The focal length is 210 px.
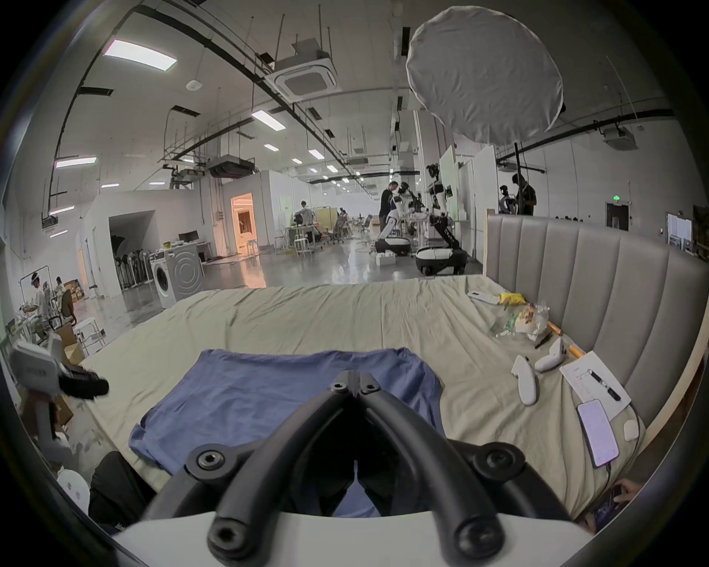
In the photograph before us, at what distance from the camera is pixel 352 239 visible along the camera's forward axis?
22.616 feet

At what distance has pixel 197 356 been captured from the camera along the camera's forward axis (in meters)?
0.539

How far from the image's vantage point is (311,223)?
624.9cm

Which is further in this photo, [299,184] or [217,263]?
[299,184]

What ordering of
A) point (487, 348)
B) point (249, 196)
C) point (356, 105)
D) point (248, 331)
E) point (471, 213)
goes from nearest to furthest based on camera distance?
point (487, 348), point (248, 331), point (471, 213), point (356, 105), point (249, 196)

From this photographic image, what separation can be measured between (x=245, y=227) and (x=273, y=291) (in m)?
7.375

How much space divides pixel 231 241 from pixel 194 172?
10.038ft

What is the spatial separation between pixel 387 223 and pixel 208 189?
261.30 inches

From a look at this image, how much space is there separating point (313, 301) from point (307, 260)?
13.175 feet

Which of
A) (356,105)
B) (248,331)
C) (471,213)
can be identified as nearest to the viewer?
(248,331)

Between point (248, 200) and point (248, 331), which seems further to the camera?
point (248, 200)

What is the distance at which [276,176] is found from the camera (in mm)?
6701

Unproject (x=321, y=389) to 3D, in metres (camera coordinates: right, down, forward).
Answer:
(-0.075, 0.238, 0.428)

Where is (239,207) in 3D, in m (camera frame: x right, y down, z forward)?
(-4.427, -2.909, 6.904)

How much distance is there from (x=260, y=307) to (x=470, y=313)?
896 millimetres

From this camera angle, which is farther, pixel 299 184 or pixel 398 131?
pixel 299 184

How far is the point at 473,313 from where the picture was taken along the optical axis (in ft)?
2.199

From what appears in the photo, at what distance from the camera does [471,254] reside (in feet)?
11.092

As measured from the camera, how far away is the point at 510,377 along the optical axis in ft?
1.210

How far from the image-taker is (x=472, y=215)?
313.9cm

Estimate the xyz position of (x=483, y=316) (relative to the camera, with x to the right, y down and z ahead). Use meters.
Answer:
(0.448, 0.116, 0.636)

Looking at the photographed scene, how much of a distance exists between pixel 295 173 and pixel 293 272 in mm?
5340

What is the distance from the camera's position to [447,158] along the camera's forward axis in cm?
337.2
